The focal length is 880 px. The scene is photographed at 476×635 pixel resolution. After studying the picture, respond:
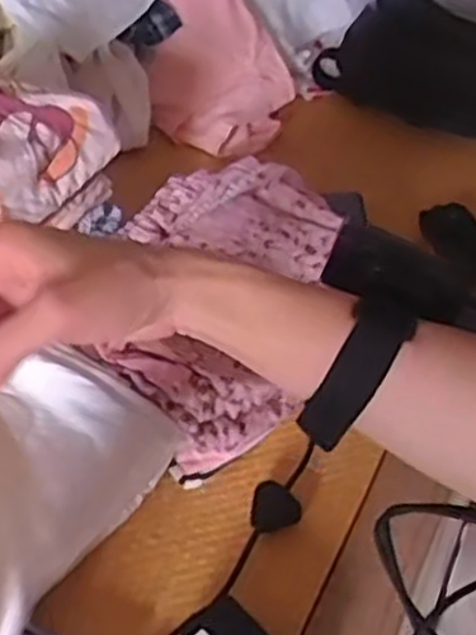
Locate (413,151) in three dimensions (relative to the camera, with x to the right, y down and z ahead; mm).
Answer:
(195, -185, 966)

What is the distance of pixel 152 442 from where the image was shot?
0.675 m

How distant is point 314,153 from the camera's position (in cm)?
100.3

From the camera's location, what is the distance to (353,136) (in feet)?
3.264

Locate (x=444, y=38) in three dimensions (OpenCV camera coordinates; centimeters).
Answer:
(23.8, -32.0, 98.9)

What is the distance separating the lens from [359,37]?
1030 mm

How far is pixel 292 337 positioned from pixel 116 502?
1.124ft

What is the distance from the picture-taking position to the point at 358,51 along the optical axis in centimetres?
104.7

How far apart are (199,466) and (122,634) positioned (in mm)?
136

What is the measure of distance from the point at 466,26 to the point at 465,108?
4.72 inches

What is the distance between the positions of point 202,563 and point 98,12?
647 mm

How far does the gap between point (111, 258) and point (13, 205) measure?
400mm

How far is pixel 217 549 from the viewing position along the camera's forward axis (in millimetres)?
663

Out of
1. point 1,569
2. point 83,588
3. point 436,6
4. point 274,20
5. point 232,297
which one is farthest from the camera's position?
point 274,20

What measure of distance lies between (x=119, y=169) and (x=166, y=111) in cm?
8.6

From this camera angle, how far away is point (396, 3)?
0.988 metres

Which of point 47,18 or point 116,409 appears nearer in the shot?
point 116,409

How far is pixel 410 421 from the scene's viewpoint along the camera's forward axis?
380 mm

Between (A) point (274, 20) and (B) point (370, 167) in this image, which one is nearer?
(B) point (370, 167)

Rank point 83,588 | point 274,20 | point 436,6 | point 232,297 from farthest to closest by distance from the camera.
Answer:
point 274,20 > point 436,6 > point 83,588 > point 232,297

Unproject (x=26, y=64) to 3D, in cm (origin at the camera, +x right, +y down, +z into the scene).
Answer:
(-24.7, -29.6, 101.7)

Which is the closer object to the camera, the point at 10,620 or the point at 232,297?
the point at 232,297

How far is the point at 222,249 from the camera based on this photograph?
0.779 metres
